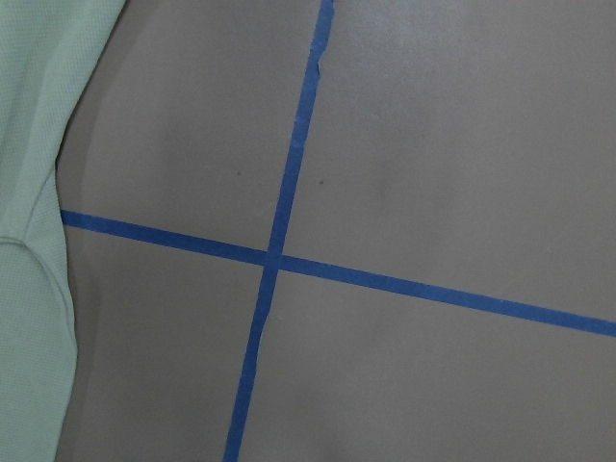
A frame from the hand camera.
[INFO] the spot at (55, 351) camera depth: 29.4 cm.
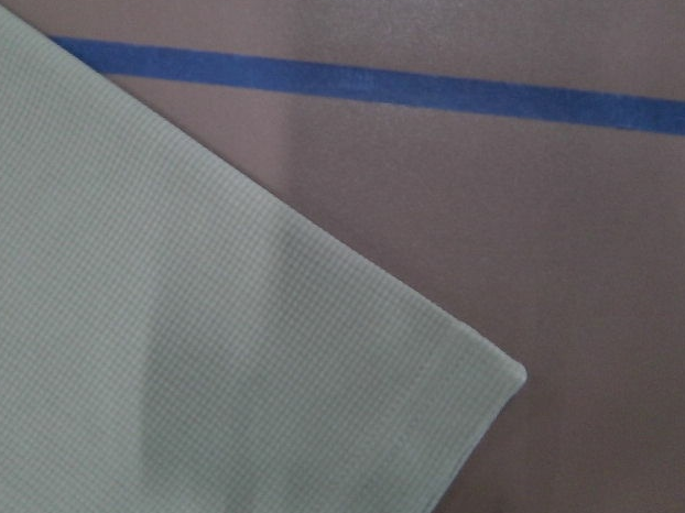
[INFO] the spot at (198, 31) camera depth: 15.5 cm.
